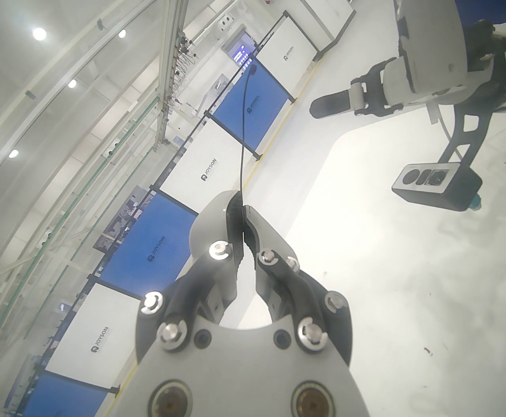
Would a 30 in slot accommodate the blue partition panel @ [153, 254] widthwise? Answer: no
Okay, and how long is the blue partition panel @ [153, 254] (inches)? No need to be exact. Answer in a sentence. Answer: Physically, the blue partition panel @ [153, 254] is about 56 in in length.
